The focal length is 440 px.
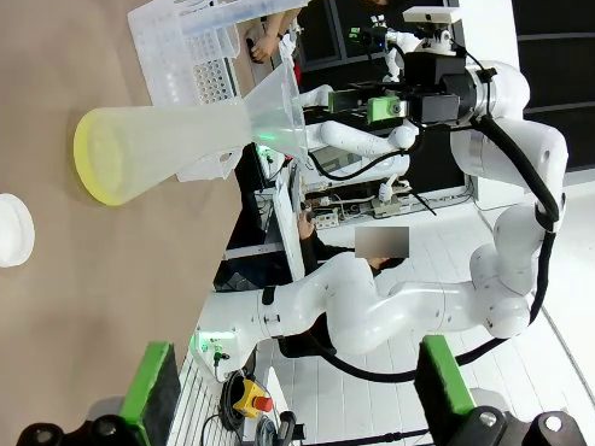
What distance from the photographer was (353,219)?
17.318ft

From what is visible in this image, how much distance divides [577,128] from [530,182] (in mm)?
5150

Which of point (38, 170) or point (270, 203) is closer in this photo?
point (38, 170)

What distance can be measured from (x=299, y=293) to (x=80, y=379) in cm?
60.5

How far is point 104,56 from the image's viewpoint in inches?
18.28

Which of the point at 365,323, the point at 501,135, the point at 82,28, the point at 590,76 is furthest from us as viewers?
the point at 590,76

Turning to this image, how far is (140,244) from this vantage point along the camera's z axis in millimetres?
495

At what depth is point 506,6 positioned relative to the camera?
12.198 ft

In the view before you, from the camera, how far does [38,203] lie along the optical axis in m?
0.32

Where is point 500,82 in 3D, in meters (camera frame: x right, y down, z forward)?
(0.275, -0.191, 0.529)

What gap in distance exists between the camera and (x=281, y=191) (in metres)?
2.12

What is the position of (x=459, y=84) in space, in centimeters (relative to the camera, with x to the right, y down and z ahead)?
(19.3, -16.5, 48.0)

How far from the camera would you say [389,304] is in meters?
0.84

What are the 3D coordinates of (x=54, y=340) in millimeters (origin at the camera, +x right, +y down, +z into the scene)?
(-197, 95, 308)

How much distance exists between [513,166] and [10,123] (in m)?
0.57

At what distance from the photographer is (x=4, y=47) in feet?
0.94

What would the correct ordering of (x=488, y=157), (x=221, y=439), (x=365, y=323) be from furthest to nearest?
1. (x=221, y=439)
2. (x=365, y=323)
3. (x=488, y=157)

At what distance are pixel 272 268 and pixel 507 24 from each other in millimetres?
3521

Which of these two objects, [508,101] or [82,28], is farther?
[508,101]

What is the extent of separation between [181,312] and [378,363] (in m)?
3.02

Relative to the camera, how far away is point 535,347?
2983mm

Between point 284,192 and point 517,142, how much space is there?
167.2cm

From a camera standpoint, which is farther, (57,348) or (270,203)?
(270,203)
